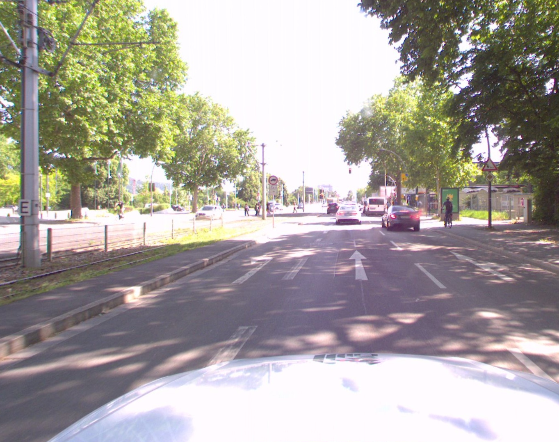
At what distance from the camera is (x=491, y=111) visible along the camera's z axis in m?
17.9

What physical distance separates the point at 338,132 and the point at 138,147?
28297mm

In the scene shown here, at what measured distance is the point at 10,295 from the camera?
7594 mm

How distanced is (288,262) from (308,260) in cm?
57

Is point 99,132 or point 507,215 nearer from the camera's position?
point 507,215

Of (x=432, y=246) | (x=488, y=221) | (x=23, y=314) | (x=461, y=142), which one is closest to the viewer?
(x=23, y=314)

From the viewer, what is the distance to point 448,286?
6.97 m

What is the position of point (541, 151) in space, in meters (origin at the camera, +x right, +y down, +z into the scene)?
(13.49, -3.49, 18.42)

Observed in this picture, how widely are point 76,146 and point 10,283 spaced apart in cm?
2278

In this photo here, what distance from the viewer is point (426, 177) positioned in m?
30.2

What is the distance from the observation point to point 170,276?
9067 millimetres

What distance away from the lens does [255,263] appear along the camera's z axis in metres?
10.9

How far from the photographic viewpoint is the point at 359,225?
87.3 feet

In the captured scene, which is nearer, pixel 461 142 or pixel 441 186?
pixel 461 142

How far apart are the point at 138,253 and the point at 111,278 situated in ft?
15.9

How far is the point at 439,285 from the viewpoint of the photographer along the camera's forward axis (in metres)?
6.94

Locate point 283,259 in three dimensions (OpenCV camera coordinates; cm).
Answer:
(20, 104, 1125)

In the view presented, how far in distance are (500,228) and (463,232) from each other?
2.45 meters

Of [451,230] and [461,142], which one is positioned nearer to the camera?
[451,230]

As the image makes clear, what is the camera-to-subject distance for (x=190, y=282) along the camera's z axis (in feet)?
28.6

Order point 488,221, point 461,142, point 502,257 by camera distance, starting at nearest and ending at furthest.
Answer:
point 502,257 → point 461,142 → point 488,221

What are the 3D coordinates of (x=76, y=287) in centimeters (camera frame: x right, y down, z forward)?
(-356, 116, 792)

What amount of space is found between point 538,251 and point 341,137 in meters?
45.2
